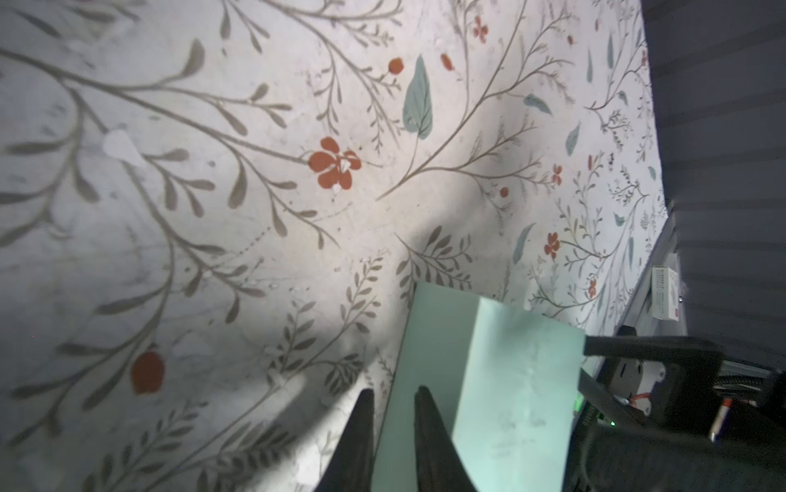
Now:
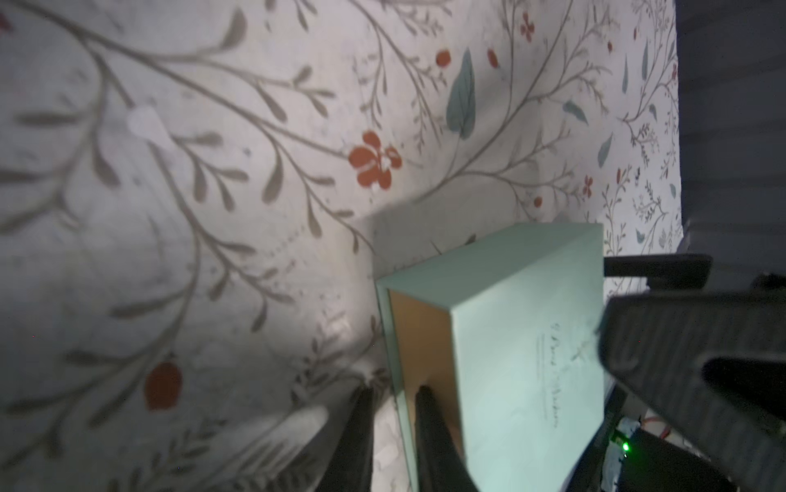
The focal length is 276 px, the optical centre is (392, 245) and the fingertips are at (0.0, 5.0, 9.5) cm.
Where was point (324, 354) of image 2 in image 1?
[297, 342]
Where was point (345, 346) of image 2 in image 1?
[317, 334]
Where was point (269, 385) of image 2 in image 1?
[246, 370]
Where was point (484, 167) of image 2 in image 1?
[445, 162]
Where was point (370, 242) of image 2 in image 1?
[334, 237]
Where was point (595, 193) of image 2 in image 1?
[565, 180]
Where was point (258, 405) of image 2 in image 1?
[236, 389]
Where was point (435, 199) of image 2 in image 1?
[397, 195]
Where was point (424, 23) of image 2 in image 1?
[374, 36]
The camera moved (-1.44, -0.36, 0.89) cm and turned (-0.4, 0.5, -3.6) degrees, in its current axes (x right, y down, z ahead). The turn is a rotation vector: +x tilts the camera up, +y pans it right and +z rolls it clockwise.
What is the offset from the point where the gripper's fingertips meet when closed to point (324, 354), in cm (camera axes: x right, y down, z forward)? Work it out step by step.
Match in image 1: (297, 342)
Lens distortion: small
Corrected for the turn = (297, 342) rotated by (0.4, -0.5, 3.6) degrees = (289, 334)
Parallax in x = 289 − 324 = -35 px
Pixels from centre = 289 − 392 = -103 px
Depth = (focal length × move right − pixels from centre × move ahead) ÷ parallax = (276 × (-1.44) − (-103) × 0.89) ÷ (-35) = (-397.44 − (-91.67)) ÷ (-35) = -305.77 ÷ (-35) = 8.7 cm
Right of the camera ≈ -2.1 cm
Down from the camera ≈ 3.2 cm
From the fingertips = (right, down, depth) − fingertips = (-2.1, 3.2, 8.7) − (0.0, 5.0, 9.5) = (-2.1, -1.8, -0.8) cm
Between the fingers? no
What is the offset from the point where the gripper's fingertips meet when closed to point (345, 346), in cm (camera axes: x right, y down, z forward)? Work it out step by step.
Match in image 1: (317, 334)
Lens distortion: small
Corrected for the turn = (317, 334) rotated by (0.4, -0.5, 3.6) degrees = (309, 327)
Parallax in x = 309 − 345 = -36 px
Pixels from centre = 309 − 392 = -83 px
Depth = (focal length × move right − pixels from centre × move ahead) ÷ parallax = (276 × (-1.44) − (-83) × 0.89) ÷ (-36) = (-397.44 − (-73.87)) ÷ (-36) = -323.57 ÷ (-36) = 9.0 cm
Right of the camera ≈ -1.5 cm
Down from the camera ≈ 3.1 cm
From the fingertips = (right, down, depth) − fingertips = (-1.5, 3.1, 9.0) − (0.0, 5.0, 9.5) = (-1.5, -1.9, -0.5) cm
Between the fingers? no
